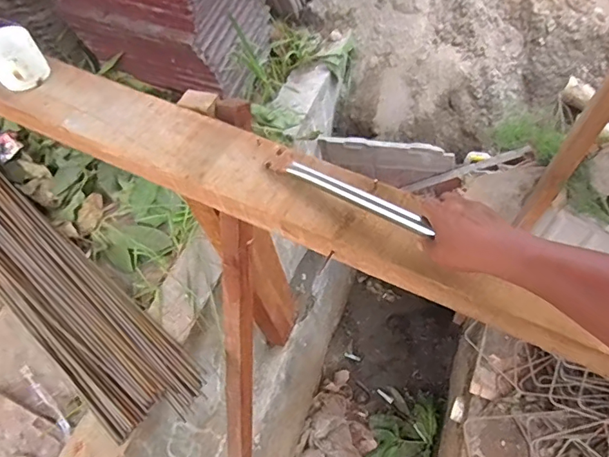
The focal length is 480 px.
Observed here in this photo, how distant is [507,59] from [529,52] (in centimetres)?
6.0

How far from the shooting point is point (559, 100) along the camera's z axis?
1.18m

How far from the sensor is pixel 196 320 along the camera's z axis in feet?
3.42

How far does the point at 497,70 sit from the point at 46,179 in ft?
4.07

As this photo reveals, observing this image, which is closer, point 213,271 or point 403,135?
point 213,271

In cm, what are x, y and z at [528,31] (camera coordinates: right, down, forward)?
(63.0, -55.6, 128.7)

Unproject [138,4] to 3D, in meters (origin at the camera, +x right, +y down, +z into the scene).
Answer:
(-0.381, -0.523, 1.160)

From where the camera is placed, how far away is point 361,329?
76.45 inches

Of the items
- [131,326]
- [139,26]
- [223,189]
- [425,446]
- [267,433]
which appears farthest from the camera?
[425,446]

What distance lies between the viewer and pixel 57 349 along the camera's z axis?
1027 millimetres

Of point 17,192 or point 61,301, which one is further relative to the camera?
point 17,192

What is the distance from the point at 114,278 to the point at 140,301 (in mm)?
104

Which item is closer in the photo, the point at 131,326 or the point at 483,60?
the point at 131,326

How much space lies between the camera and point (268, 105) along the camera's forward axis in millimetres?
1325

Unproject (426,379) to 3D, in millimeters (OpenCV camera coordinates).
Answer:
(479, 590, 1834)

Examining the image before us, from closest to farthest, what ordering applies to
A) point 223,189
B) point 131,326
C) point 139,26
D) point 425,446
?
point 223,189
point 131,326
point 139,26
point 425,446

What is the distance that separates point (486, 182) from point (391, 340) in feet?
2.91

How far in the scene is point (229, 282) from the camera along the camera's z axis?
94.5 centimetres

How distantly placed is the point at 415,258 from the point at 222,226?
43.7 cm

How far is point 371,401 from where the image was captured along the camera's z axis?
1.81 meters

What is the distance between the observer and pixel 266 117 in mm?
1295

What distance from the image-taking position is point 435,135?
54.76 inches

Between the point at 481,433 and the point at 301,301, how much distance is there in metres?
0.65
